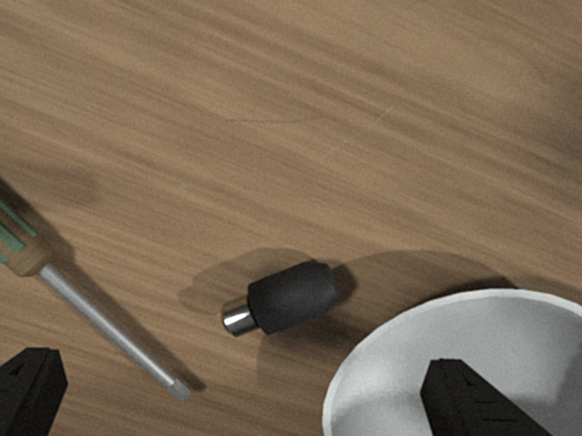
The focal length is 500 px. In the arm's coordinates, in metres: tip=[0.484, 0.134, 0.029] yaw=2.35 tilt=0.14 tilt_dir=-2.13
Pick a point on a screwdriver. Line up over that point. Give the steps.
Screwdriver: pixel (20, 246)
Spot straight below the gripper: (259, 216)
Error right in the picture ≈ -0.081 m
Error up in the picture ≈ -0.009 m
Picture right, in the arm's axes = (cos(yaw), sin(yaw)) = (cos(2.35), sin(2.35)) = (-0.703, 0.711)
Picture up, in the arm's axes = (-sin(yaw), cos(yaw)) = (-0.711, -0.703)
Move = error right * picture right + error up * picture up = -0.081 * (-0.703, 0.711) + (-0.009) * (-0.711, -0.703) = (0.063, -0.051) m
New position = tip + move = (0.484, 0.134) + (0.063, -0.051) = (0.547, 0.083) m
Length of the move = sqrt(0.063^2 + (-0.051)^2) = 0.081 m
Lined up before the move (within 0.02 m)? 0.081 >= 0.02, so no
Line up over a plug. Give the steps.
Plug: pixel (282, 299)
Spot straight below the gripper: (259, 216)
Error right in the picture ≈ 0.010 m
Error up in the picture ≈ -0.023 m
Picture right, in the arm's axes = (cos(yaw), sin(yaw)) = (cos(2.35), sin(2.35)) = (-0.703, 0.711)
Picture up, in the arm's axes = (-sin(yaw), cos(yaw)) = (-0.711, -0.703)
Move = error right * picture right + error up * picture up = 0.010 * (-0.703, 0.711) + (-0.023) * (-0.711, -0.703) = (0.009, 0.023) m
New position = tip + move = (0.484, 0.134) + (0.009, 0.023) = (0.493, 0.157) m
Length of the move = sqrt(0.009^2 + 0.023^2) = 0.025 m
Lined up before the move (within 0.02 m)? 0.025 >= 0.02, so no
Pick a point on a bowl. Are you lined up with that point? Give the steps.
Bowl: pixel (503, 346)
Spot straight below the gripper: (259, 216)
Error right in the picture ≈ 0.100 m
Error up in the picture ≈ -0.050 m
Picture right, in the arm's axes = (cos(yaw), sin(yaw)) = (cos(2.35), sin(2.35)) = (-0.703, 0.711)
Picture up, in the arm's axes = (-sin(yaw), cos(yaw)) = (-0.711, -0.703)
Move = error right * picture right + error up * picture up = 0.100 * (-0.703, 0.711) + (-0.050) * (-0.711, -0.703) = (-0.035, 0.106) m
New position = tip + move = (0.484, 0.134) + (-0.035, 0.106) = (0.449, 0.240) m
Length of the move = sqrt((-0.035)^2 + 0.106^2) = 0.112 m
Lined up (within 0.02 m)? 0.112 >= 0.02, so no
